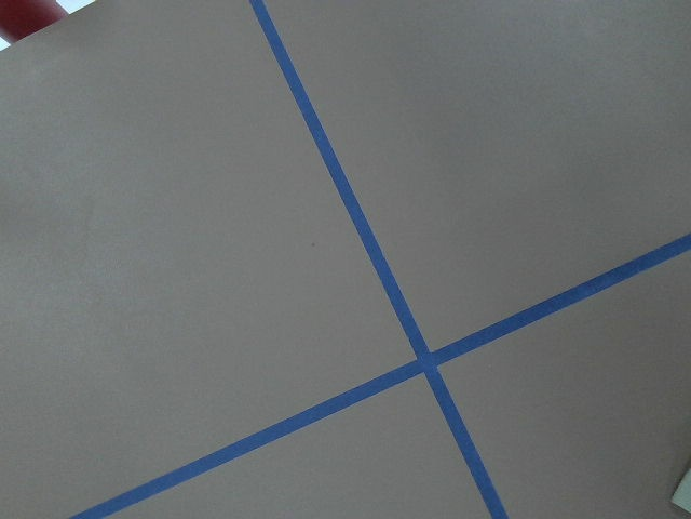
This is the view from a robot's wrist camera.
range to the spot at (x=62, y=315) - 39 centimetres
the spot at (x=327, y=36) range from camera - 40 centimetres
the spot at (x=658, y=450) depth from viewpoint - 33 centimetres
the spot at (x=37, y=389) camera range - 39 centimetres
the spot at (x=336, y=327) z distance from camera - 36 centimetres
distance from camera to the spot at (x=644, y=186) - 35 centimetres
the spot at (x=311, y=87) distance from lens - 40 centimetres
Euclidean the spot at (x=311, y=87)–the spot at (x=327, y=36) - 4 centimetres
